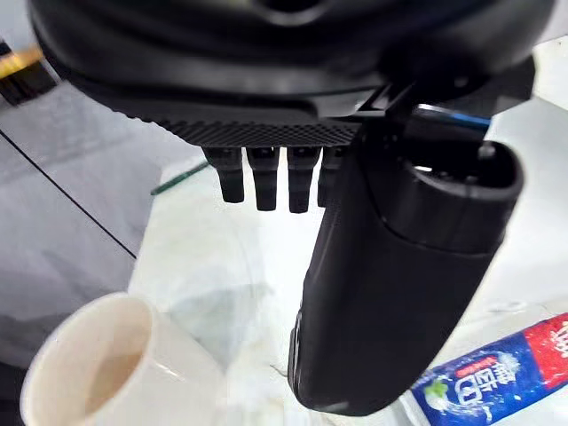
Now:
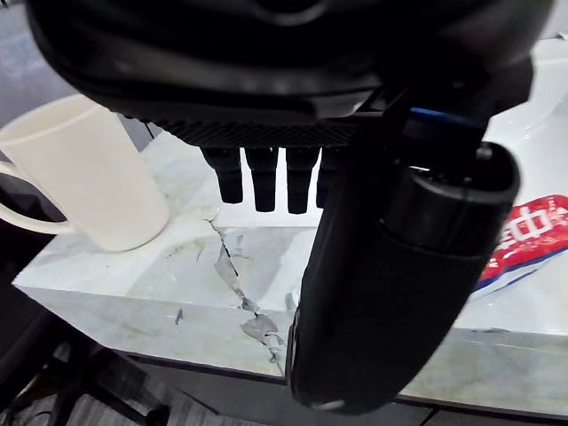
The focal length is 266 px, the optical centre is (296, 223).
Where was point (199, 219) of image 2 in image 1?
[266, 348]
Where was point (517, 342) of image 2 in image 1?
out of view
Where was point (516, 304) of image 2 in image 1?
out of view
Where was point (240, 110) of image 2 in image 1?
on the gripper
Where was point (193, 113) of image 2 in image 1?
on the gripper
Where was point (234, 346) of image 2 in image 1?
out of view
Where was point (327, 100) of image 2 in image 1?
on the gripper
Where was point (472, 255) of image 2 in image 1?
on the gripper
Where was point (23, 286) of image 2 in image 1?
out of view
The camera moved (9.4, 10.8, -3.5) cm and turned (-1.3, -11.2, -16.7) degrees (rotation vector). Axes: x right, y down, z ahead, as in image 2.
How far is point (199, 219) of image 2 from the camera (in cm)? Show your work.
Same point in image 1: (266, 348)
Lens distortion: small
Without the rotation = (266, 348) rotated by (1.3, 11.2, 16.7) degrees = (285, 333)
Parallax in y = 333 − 219 = 114 px
Pixels from centre = 333 − 223 = 110 px
Depth = (focal length × move down − pixels from centre × move ahead) ÷ parallax = (266 × 10.8 − 110 × (-3.5)) ÷ 114 = (2872.8 − (-385)) ÷ 114 = 3257.8 ÷ 114 = 28.6 cm
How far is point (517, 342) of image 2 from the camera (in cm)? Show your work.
Same point in image 1: out of view, so can't triangulate
Depth by eye ≈ 16.3 cm
